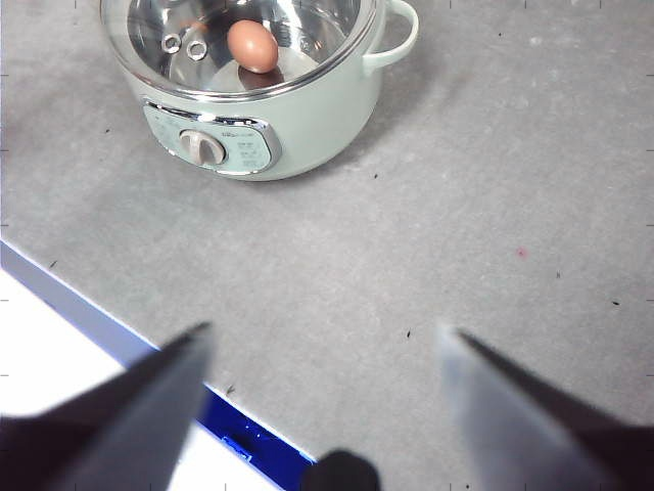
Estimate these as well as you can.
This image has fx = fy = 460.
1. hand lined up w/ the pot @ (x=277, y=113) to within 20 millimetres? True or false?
False
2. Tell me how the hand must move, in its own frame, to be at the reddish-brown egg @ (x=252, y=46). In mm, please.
Travel 75 millimetres to the left, 88 millimetres up and 348 millimetres forward.
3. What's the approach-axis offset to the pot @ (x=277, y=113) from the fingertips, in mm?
Estimated 265 millimetres.
